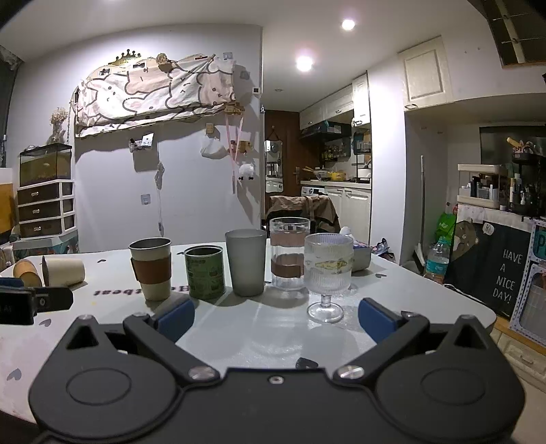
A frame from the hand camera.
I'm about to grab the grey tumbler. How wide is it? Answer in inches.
Approximately 2.5 inches

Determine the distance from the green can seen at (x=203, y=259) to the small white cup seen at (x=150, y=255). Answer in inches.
Approximately 3.7 inches

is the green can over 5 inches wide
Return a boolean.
False

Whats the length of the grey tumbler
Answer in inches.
Approximately 4.9 inches

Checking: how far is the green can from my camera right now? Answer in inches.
Approximately 16.6 inches

